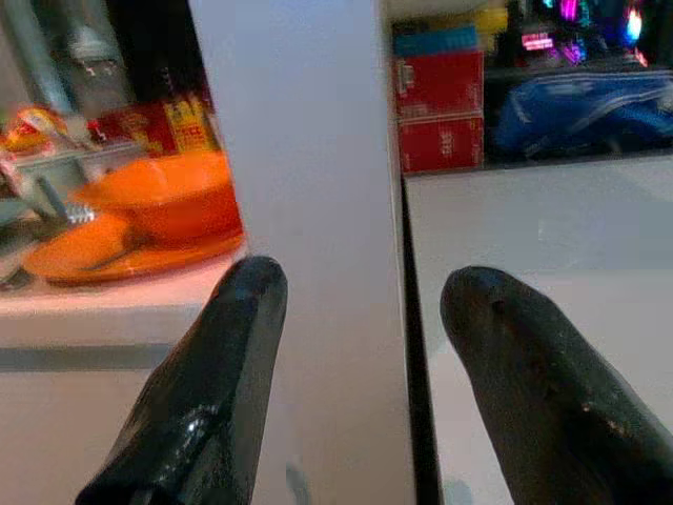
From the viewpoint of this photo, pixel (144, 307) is 30.3 centimetres away.
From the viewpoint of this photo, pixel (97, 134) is 64.4 centimetres away.
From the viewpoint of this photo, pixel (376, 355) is 28.8 centimetres away.
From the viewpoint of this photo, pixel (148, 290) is 31.6 centimetres away.
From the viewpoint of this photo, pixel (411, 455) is 31.2 centimetres away.
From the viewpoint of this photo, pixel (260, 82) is 22.1 centimetres away.
